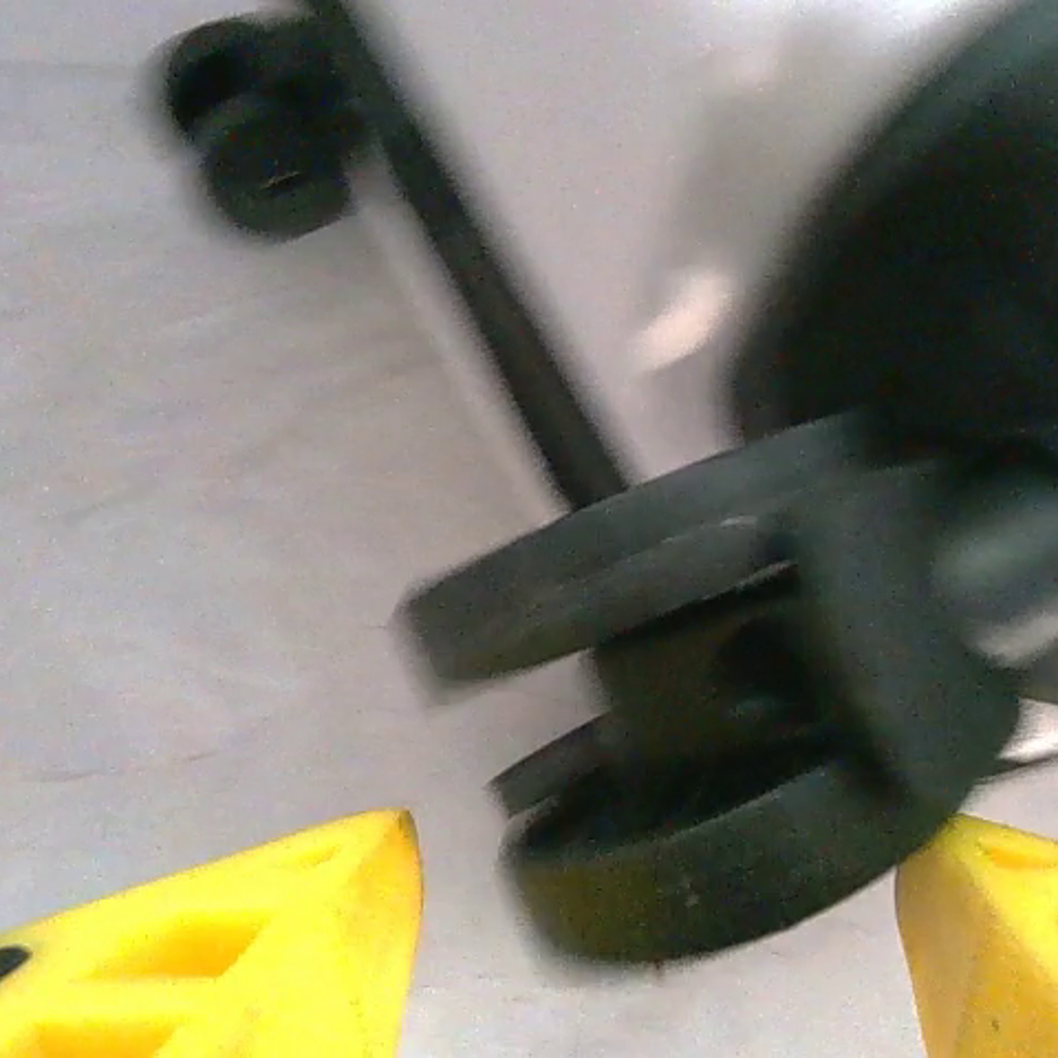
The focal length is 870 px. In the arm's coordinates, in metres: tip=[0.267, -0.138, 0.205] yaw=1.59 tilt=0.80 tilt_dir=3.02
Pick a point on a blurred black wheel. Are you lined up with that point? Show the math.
Blurred black wheel: at (721, 849)
Where the gripper would land if lowered straight down: (660, 859)
Gap right in the picture ≈ 0.002 m
Gap up in the picture ≈ 0.001 m
Picture right, in the arm's axes = (cos(yaw), sin(yaw)) = (cos(1.59), sin(1.59)) = (-0.019, 1.000)
Picture up, in the arm's axes = (-sin(yaw), cos(yaw)) = (-1.000, -0.019)
Move = gap right × picture right + gap up × picture up = 0.002 × (-0.019, 1.000) + 0.001 × (-1.000, -0.019) = (-0.001, 0.002) m
Target = tip + move = (0.267, -0.138) + (-0.001, 0.002) = (0.266, -0.136) m
Length of the move = √((-0.001)² + 0.002²) = 0.002 m
Lined up (within 0.02 m)? 0.002 < 0.02, so yes
